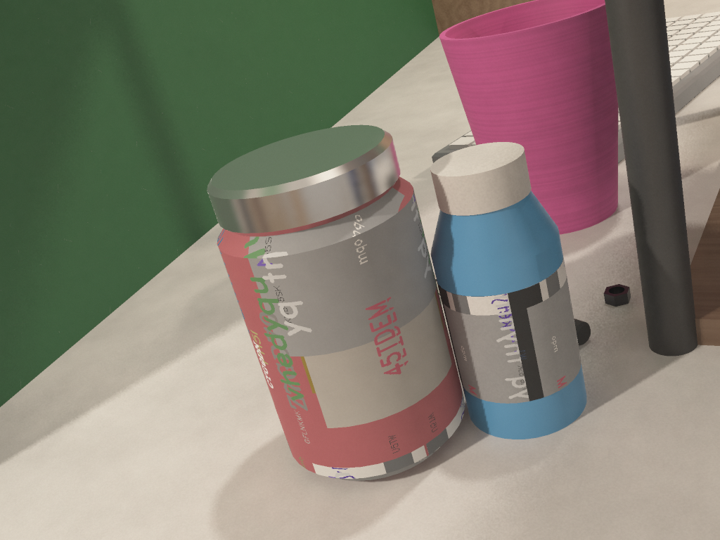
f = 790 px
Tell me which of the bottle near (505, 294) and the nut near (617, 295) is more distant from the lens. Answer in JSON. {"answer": "nut"}
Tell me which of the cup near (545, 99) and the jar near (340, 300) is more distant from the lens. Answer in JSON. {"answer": "cup"}
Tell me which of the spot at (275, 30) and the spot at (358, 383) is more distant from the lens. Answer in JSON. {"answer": "spot at (275, 30)"}
